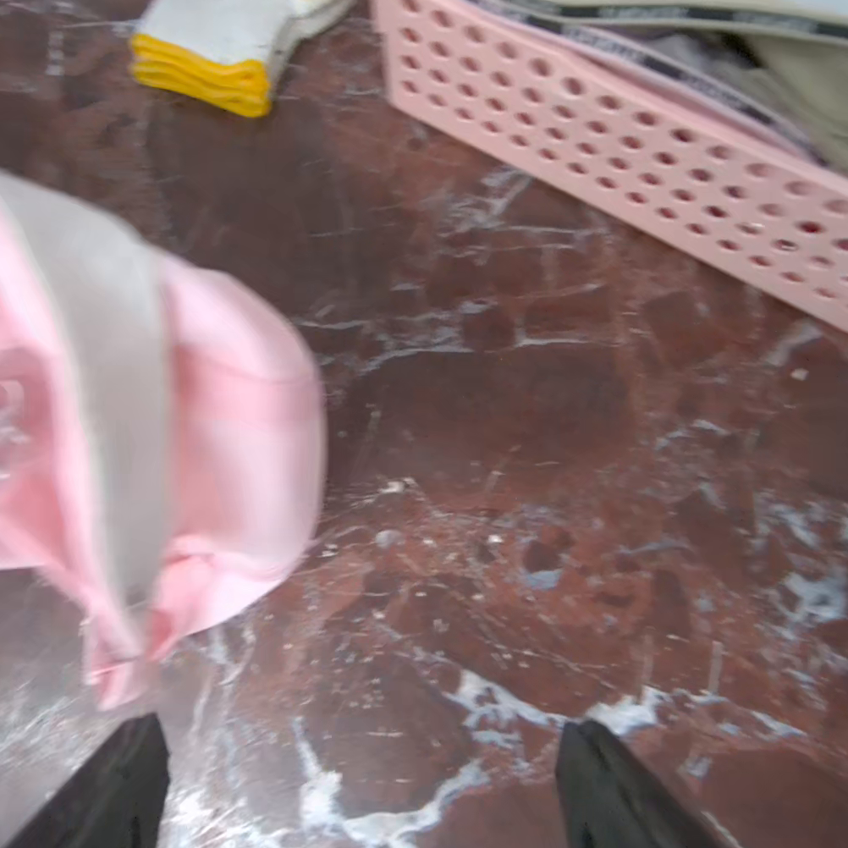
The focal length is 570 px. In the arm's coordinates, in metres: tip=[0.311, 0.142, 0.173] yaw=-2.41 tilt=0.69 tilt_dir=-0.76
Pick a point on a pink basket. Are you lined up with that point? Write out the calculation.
Pink basket: at (717, 203)
Going straight down, the gripper lands at: (383, 625)
Gap right in the image ≈ 0.141 m
Gap up in the image ≈ 0.165 m
Image right, in the arm's axes = (cos(yaw), sin(yaw)) = (cos(-2.41), sin(-2.41)) = (-0.744, -0.668)
Image up, in the arm's axes = (-sin(yaw), cos(yaw)) = (0.668, -0.744)
Move = gap right × image right + gap up × image up = 0.141 × (-0.744, -0.668) + 0.165 × (0.668, -0.744) = (0.005, -0.217) m
New position = tip + move = (0.311, 0.142) + (0.005, -0.217) = (0.316, -0.075) m
Length of the move = √(0.005² + (-0.217)²) = 0.217 m
Lined up (within 0.02 m)? 0.217 ≥ 0.02, so no
